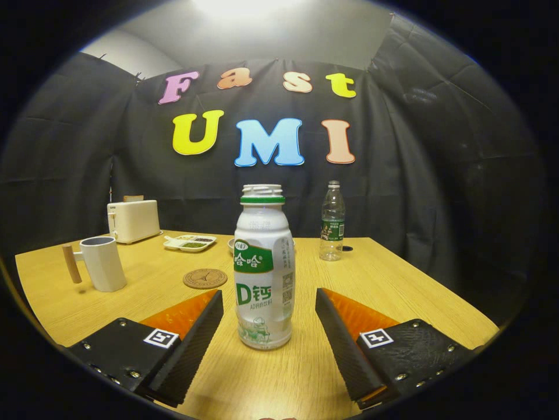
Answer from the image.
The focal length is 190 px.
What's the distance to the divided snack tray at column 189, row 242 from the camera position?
About 573 mm
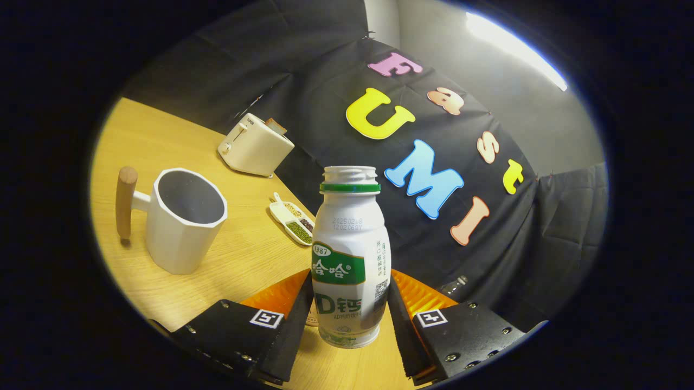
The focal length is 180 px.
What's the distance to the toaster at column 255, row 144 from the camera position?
About 470 mm
